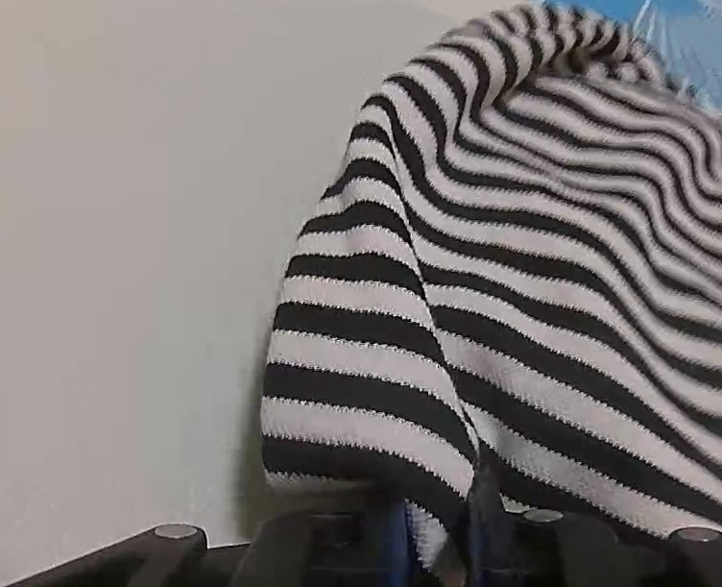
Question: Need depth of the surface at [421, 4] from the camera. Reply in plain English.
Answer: About 35.9 centimeters from the camera.

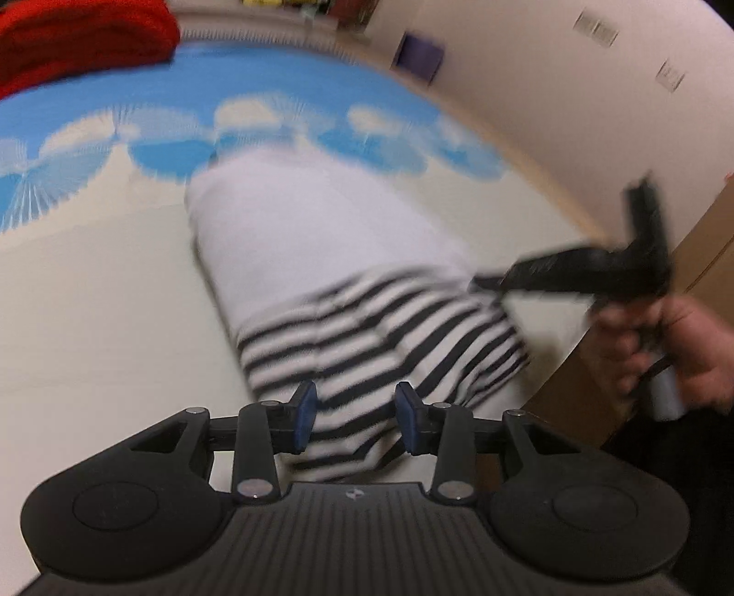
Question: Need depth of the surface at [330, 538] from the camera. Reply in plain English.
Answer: About 4.8 centimeters from the camera.

